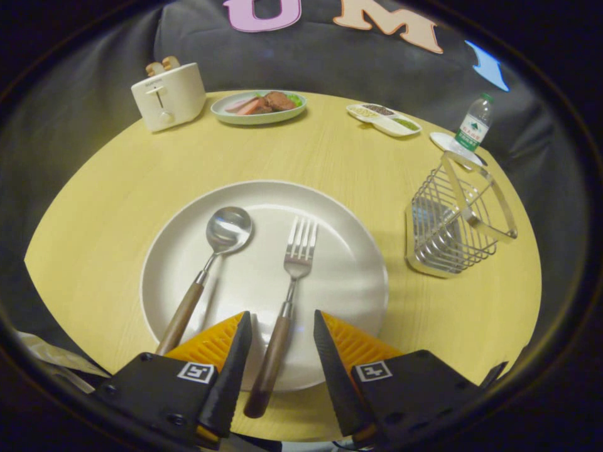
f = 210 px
Query: Give me the direct distance from the spoon near <230, 228> to the white plate near <349, 226>.
A) 20.1 centimeters B) 55.7 centimeters C) 12.1 centimeters D) 33.5 centimeters
Result: C
Query: Does the point at <408, 293> lie beyond 10 centimeters of the camera?
A) Yes B) No
Result: A
Query: Is the point at <243, 334> nearer the camera than the spoon near <230, 228>, or is it the reverse?
A) the spoon near <230, 228> B) the point at <243, 334>
Result: B
Query: What's the range from the camera to the white plate near <349, 226>?
A) 11.0 centimeters B) 3.3 centimeters C) 20.3 centimeters D) 6.0 centimeters
Result: C
Query: How far away from the viewer does the point at <277, 205> sit?
A) 22.6 centimeters B) 32.2 centimeters
Result: A
Query: quick q: the point at <305, 156> farther from cam than the point at <328, 212>?
A) Yes B) No
Result: A
Query: At what distance from the camera does the point at <335, 229> appear?
A) 21.1 centimeters B) 9.2 centimeters C) 14.0 centimeters D) 32.0 centimeters
Result: A
